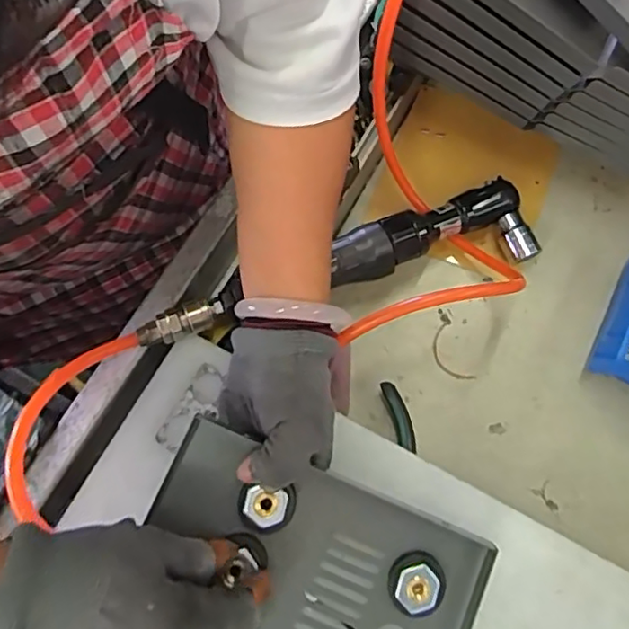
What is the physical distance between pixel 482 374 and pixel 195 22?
0.337 meters

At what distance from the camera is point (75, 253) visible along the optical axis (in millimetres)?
395

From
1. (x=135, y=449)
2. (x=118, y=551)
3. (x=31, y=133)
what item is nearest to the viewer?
(x=31, y=133)

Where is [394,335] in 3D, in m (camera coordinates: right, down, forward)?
(0.067, 0.013, 0.491)

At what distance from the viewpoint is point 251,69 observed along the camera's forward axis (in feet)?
1.004

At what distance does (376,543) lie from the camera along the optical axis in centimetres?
36.1

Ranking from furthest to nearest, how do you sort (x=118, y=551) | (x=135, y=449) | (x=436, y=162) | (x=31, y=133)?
(x=436, y=162) > (x=135, y=449) > (x=118, y=551) > (x=31, y=133)

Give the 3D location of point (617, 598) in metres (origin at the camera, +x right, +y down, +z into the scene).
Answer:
(0.175, 0.159, 0.360)

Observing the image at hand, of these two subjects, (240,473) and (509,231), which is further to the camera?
(509,231)

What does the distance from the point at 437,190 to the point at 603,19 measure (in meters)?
0.224

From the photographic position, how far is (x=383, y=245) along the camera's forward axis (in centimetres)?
44.1

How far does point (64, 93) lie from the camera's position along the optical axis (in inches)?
8.92

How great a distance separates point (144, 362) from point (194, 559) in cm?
15.0

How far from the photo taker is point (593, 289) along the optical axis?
0.481 m

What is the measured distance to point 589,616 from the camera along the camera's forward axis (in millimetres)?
360

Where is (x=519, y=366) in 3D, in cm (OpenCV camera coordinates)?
(16.3, 3.8, 47.3)

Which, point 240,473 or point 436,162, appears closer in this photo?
point 240,473

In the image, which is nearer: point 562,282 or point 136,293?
point 562,282

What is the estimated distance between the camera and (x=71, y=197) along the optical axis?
1.099 feet

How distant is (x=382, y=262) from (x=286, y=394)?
155mm

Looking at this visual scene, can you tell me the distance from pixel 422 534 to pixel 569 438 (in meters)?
0.165

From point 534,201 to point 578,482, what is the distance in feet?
0.747

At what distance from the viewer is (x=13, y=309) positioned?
507mm
